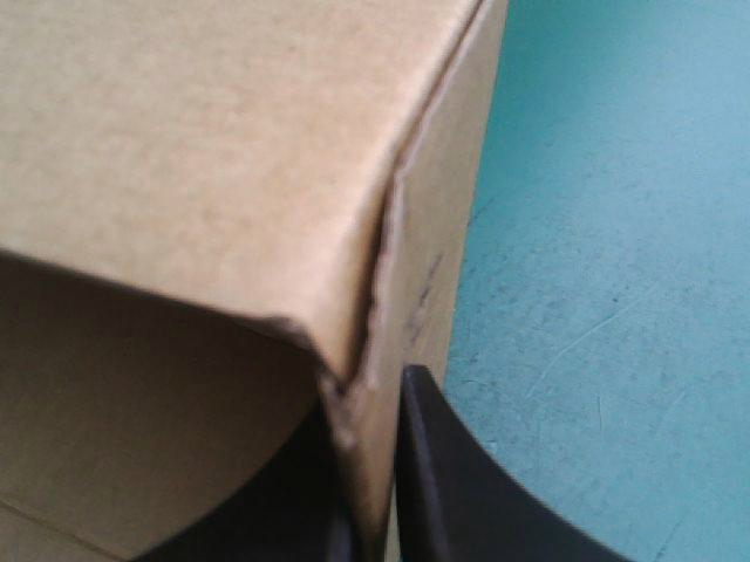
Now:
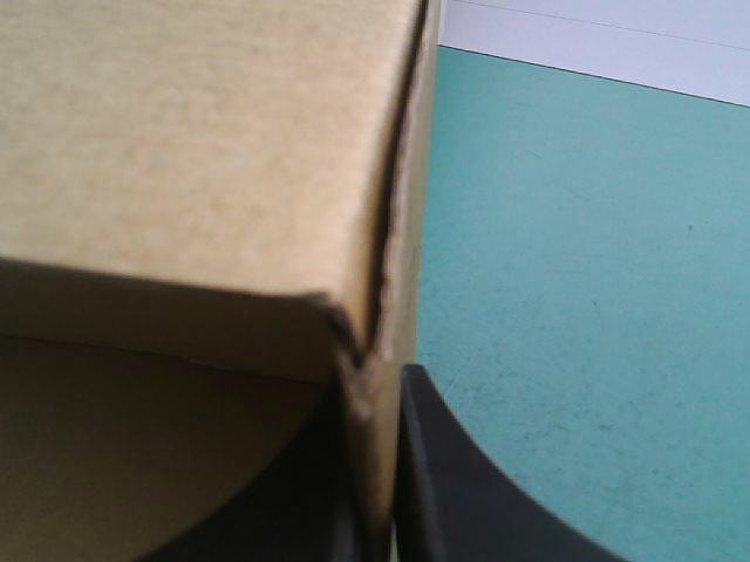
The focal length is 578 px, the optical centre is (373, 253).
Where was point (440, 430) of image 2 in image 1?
on the gripper
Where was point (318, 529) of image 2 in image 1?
on the gripper
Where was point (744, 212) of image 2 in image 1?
out of view
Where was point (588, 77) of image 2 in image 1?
out of view
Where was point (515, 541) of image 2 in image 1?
on the gripper
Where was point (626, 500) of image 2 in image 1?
out of view
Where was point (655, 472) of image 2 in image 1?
out of view
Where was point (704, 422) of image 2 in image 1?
out of view
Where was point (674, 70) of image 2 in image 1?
out of view
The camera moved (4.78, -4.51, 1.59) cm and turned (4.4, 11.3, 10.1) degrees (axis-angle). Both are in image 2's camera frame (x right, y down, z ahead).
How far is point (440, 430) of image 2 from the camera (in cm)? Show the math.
Same point in image 1: it moves with the camera, so can't triangulate
Estimated depth: about 9.2 cm
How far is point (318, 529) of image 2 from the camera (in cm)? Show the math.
Same point in image 1: it moves with the camera, so can't triangulate
Estimated depth: about 6.5 cm
